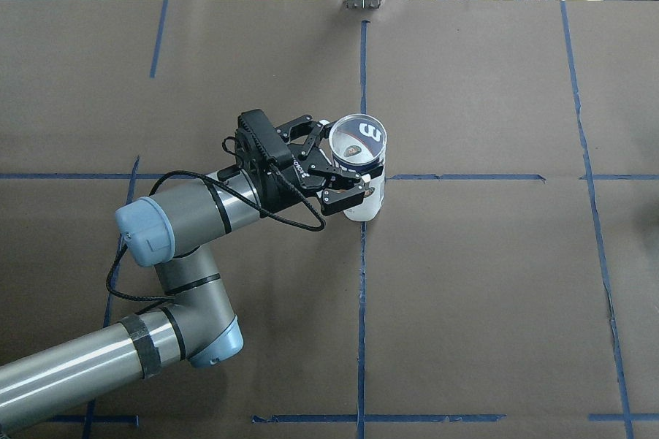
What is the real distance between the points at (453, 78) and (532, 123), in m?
0.173
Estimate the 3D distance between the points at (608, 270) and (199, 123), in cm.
75.8
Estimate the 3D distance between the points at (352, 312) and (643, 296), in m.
0.470
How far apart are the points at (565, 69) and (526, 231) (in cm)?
35.3
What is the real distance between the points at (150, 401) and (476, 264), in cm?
54.6
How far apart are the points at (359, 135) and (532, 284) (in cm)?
36.8
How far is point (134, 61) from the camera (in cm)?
98.0
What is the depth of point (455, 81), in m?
0.974
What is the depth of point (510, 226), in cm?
86.6
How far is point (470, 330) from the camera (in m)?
0.799
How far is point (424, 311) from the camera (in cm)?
81.7
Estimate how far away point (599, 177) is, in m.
0.898
